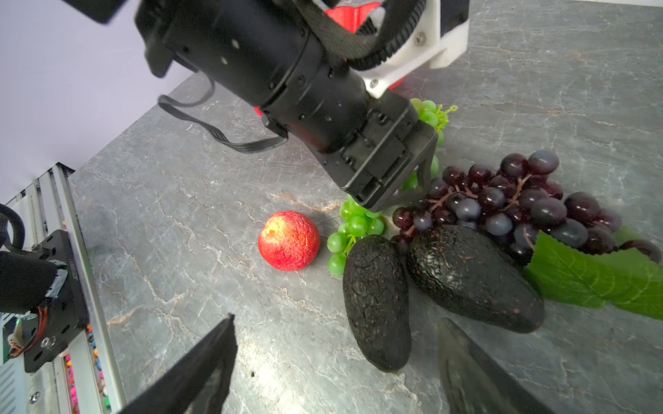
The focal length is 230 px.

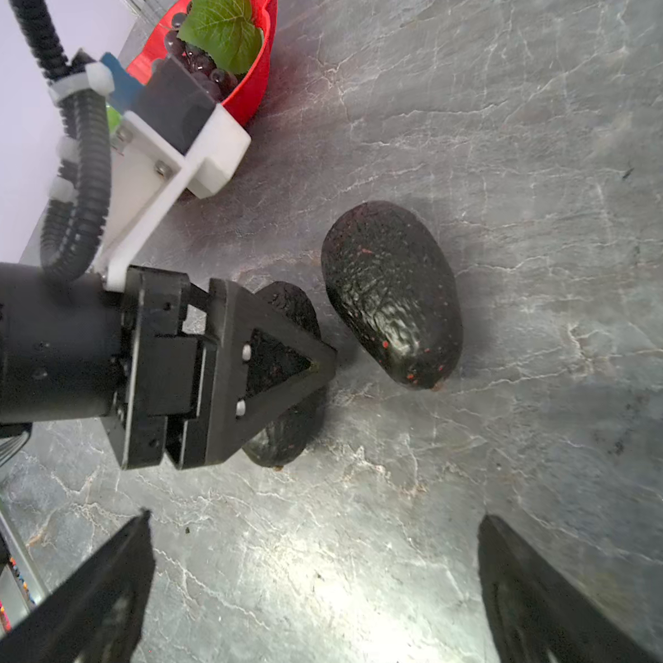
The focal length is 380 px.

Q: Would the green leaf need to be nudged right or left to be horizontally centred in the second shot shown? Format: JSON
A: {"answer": "right"}
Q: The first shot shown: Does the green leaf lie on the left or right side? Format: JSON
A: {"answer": "right"}
